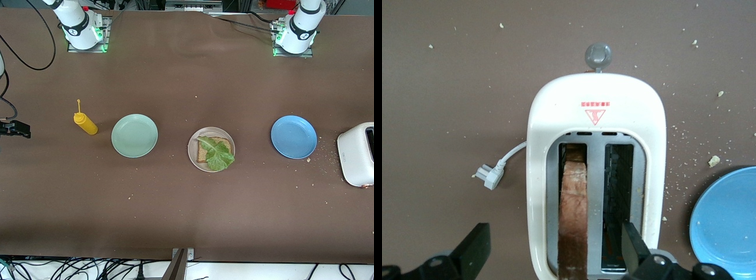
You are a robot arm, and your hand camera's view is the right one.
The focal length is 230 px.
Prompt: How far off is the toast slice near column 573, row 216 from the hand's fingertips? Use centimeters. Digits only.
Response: 3.0

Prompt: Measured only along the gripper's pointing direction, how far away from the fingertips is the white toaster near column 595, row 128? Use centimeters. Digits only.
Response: 3.8

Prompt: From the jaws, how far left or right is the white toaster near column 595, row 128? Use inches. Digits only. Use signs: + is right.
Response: 1.3

